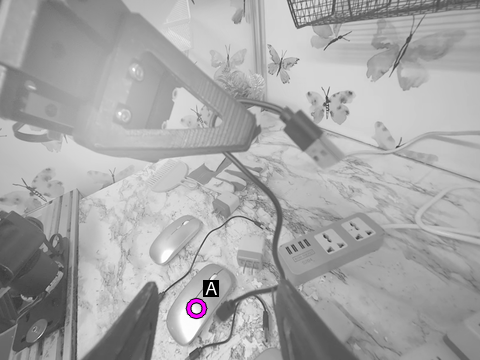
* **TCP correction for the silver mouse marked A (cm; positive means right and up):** [-2.2, -19.2]
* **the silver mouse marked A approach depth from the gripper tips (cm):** 11.6
